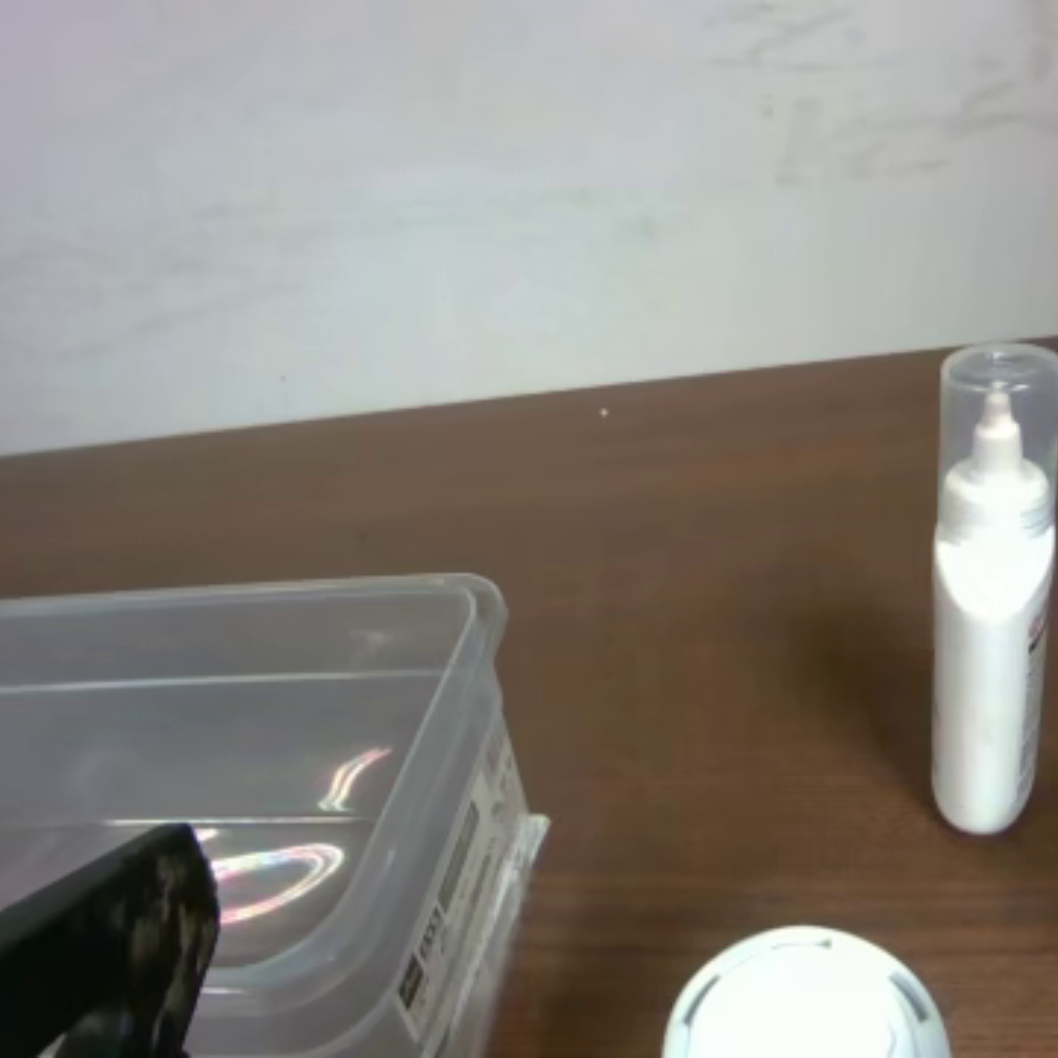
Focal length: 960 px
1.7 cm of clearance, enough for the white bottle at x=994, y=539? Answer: no
